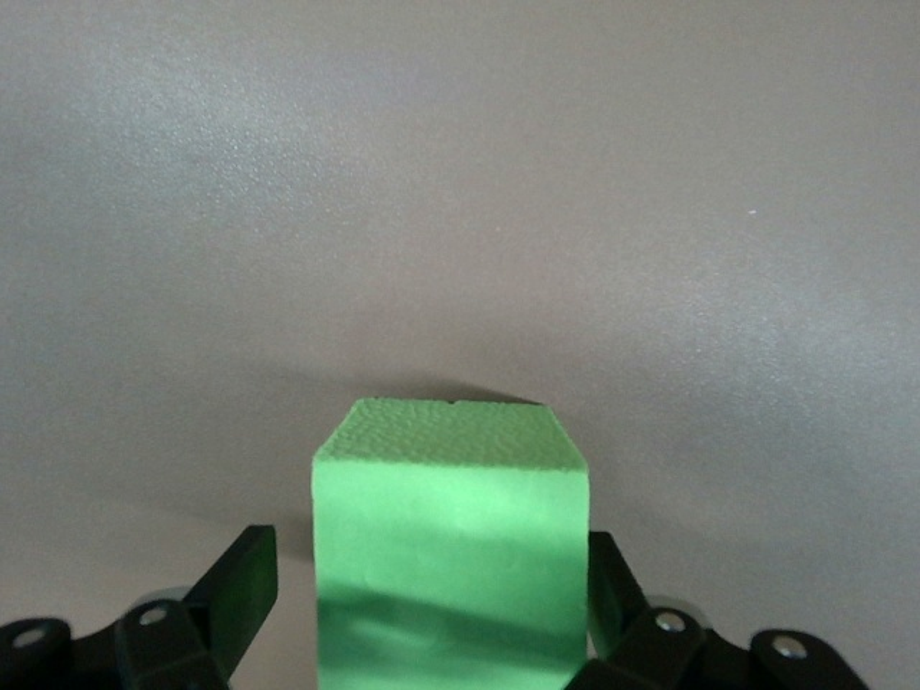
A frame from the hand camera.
Relative move from jaws to the green block at x=452, y=503?
0.8 centimetres to the right, 3.3 centimetres up and 4.2 centimetres back in the gripper frame.
